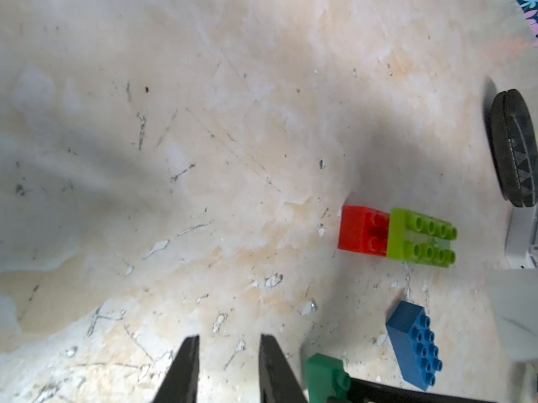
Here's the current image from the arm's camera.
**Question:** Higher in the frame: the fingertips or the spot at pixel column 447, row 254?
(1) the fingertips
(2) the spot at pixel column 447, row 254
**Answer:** 2

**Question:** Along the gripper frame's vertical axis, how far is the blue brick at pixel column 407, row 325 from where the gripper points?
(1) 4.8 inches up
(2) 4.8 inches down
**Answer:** 2

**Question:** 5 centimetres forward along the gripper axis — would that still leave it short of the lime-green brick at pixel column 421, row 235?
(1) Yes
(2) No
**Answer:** 1

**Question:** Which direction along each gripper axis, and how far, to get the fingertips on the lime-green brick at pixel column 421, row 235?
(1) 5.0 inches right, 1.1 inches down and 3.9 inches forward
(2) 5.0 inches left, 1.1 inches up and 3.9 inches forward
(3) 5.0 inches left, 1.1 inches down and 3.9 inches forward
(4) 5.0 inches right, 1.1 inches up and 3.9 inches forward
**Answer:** 1

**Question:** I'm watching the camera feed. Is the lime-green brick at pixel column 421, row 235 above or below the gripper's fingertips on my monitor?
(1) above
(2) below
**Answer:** 1

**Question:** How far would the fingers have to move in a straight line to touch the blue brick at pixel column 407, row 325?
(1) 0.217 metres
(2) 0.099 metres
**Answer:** 1

